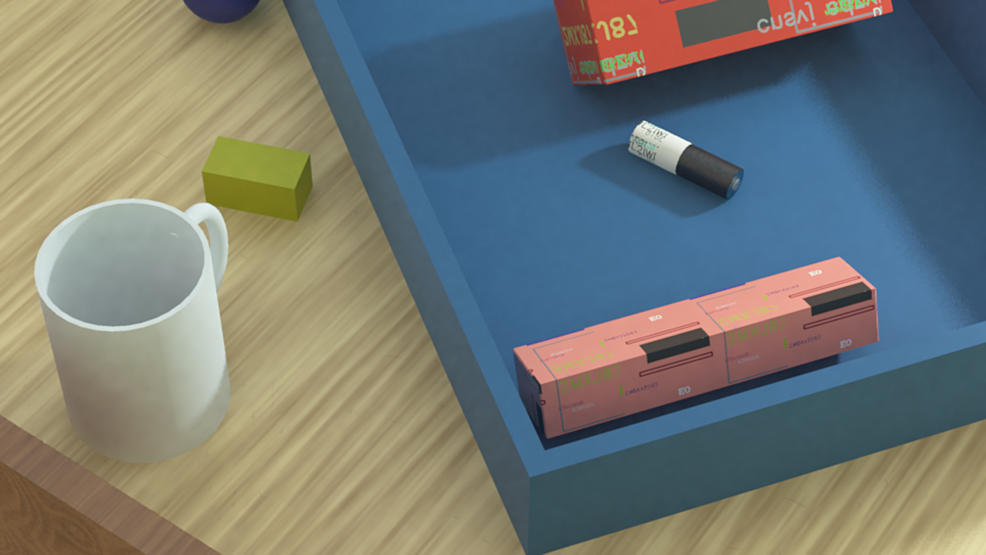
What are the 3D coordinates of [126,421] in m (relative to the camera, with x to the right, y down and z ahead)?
(-0.196, 0.077, 1.144)

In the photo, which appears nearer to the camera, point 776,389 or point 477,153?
point 776,389

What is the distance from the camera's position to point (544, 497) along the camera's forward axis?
1.095 meters

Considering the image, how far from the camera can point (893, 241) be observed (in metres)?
1.275

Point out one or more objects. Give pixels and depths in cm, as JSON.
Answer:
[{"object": "mug", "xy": [150, 363], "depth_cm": 111.0}, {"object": "block", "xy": [257, 178], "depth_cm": 127.1}]

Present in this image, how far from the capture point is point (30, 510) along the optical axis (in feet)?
3.424

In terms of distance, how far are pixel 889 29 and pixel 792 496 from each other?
14.89 inches

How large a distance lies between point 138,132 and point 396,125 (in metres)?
0.161

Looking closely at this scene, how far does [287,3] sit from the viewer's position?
1399 mm

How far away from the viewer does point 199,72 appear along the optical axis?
4.499 feet

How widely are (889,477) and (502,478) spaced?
21.3cm

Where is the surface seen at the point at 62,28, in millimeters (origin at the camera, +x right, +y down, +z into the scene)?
(-281, -162, 1397)

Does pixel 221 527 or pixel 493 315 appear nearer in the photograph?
pixel 221 527

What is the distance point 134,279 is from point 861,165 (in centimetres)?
44.9

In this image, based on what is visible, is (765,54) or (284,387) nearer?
(284,387)

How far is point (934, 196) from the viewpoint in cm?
129.9

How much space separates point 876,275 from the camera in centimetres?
125.8

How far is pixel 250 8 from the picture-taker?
1.381m
